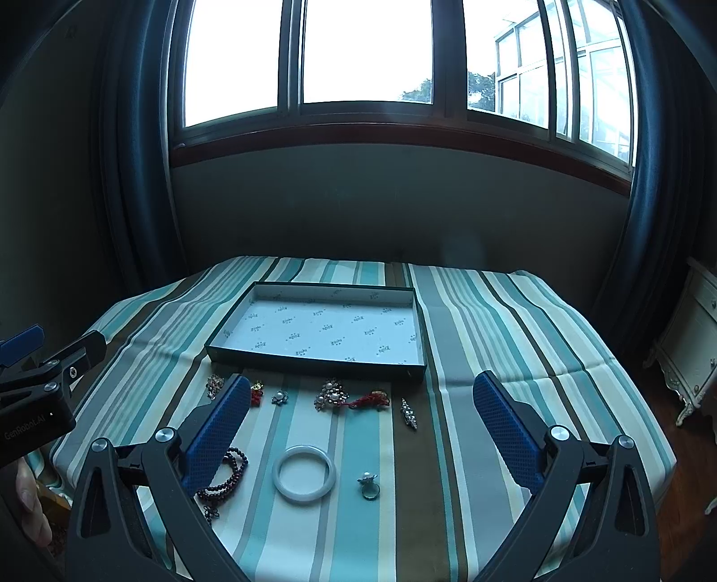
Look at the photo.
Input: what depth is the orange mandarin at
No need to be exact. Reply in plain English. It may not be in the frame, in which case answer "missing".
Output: missing
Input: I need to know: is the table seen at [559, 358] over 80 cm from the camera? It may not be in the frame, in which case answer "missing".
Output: no
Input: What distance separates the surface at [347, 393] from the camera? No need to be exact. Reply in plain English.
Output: That's 34 cm.
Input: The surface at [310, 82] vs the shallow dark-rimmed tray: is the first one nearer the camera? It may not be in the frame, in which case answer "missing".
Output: no
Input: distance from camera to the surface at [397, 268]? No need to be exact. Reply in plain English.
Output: Approximately 71 cm.
